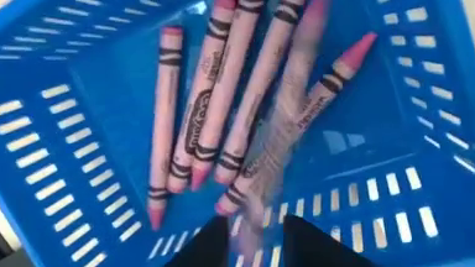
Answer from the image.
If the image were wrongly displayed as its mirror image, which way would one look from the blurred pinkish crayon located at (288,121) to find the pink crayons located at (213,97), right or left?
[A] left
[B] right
B
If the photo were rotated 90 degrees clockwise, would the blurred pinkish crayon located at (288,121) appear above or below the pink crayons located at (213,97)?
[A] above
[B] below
B
